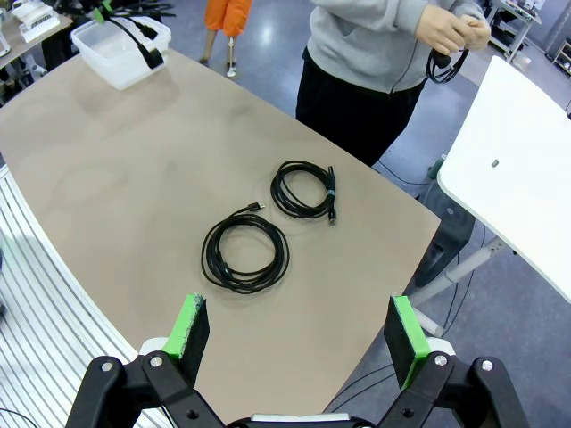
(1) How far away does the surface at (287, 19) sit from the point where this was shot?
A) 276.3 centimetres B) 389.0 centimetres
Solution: A)
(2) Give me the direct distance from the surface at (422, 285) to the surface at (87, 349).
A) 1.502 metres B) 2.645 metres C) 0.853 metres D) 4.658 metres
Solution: A)
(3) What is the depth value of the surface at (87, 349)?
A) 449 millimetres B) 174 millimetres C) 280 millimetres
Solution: A)
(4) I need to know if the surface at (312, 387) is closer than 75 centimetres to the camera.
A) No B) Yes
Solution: B)
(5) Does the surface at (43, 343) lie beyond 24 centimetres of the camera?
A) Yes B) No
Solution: A)
